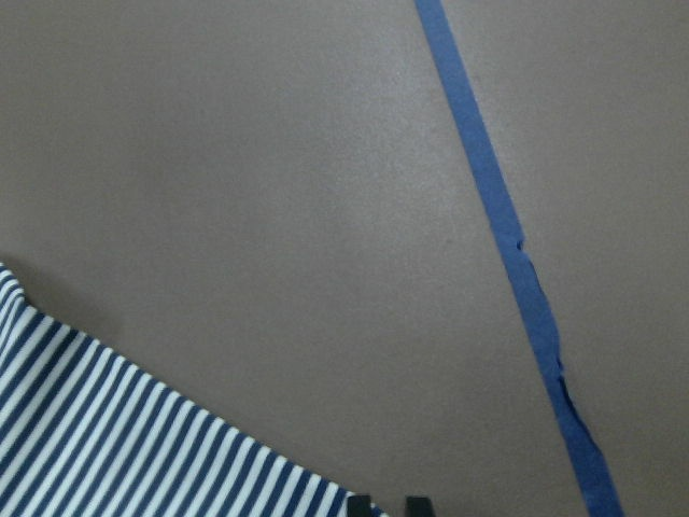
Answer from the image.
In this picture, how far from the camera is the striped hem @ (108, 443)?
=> 173 mm
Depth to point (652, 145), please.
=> 178 mm
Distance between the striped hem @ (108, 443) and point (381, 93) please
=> 164 mm
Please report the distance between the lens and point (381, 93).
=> 197 mm
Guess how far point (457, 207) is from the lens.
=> 181 mm
